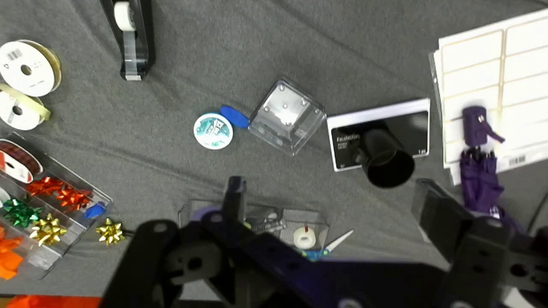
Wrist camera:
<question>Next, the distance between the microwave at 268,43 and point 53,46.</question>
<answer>Not visible.</answer>
